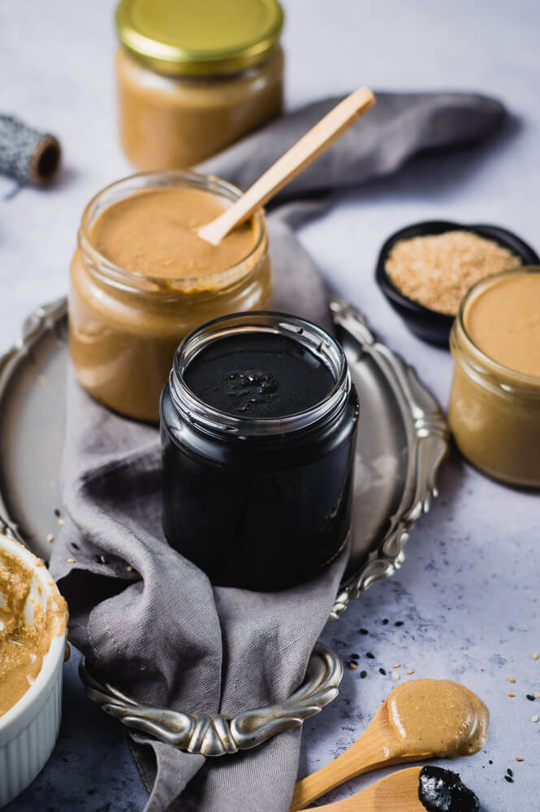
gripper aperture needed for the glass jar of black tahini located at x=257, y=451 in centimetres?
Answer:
7.0 cm
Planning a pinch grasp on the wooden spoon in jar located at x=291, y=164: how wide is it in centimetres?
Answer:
1.0 cm
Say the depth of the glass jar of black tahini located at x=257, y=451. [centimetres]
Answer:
50.6 cm
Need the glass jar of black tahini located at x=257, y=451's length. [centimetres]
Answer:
10.1 cm
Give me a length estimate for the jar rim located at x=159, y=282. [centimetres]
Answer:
7.3 cm
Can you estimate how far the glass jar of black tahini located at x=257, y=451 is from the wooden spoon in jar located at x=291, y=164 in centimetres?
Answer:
14.4 cm
